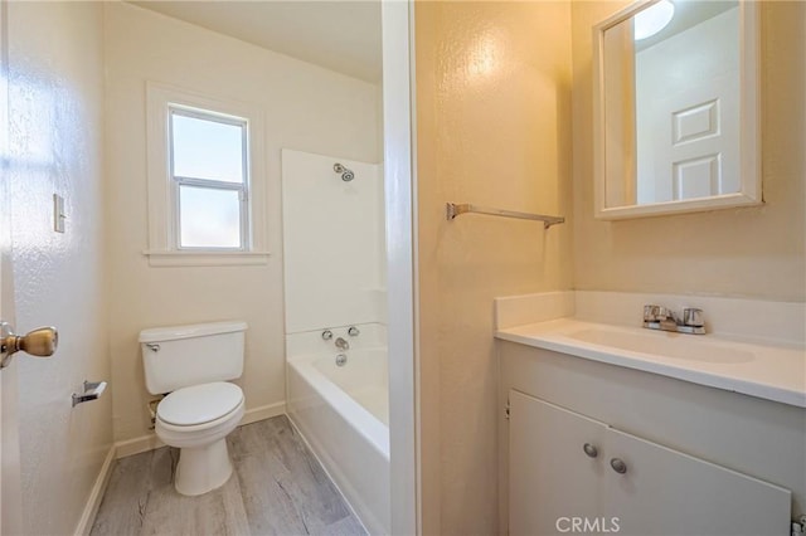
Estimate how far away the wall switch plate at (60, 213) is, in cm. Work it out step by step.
Edges: (59, 194), (60, 233)
Actual span ≈ 12.9 cm
Span in the image = √((60 − 59)² + (233 − 194)²) = 39 px
Focal length ≈ 320 px
Depth = focal length × actual span / span in the image = 320 × 12.9 / 39 = 105.8 cm
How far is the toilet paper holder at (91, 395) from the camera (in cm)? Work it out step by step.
Edges: (71, 396), (106, 385)
Actual span ≈ 13.1 cm
Span in the image = √((106 − 71)² + (396 − 385)²) = 37 px
Depth = focal length × actual span / span in the image = 320 × 13.1 / 37 = 113.3 cm
